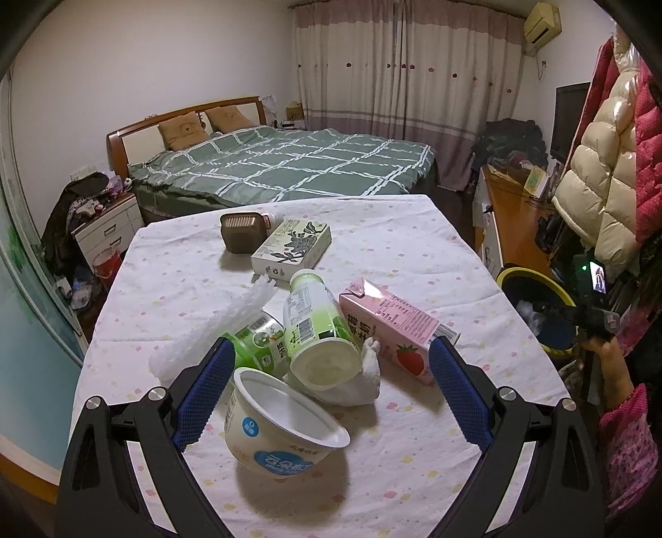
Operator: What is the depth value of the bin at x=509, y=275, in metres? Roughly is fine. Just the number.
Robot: 0.44
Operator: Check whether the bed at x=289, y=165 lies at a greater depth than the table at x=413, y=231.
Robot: yes
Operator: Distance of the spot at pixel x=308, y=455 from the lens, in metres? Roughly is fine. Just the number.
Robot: 0.13
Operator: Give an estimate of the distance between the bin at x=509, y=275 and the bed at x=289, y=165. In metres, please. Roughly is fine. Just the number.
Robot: 1.31
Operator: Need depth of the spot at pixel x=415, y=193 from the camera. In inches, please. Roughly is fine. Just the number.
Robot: 51
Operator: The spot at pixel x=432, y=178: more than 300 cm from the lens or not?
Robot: no
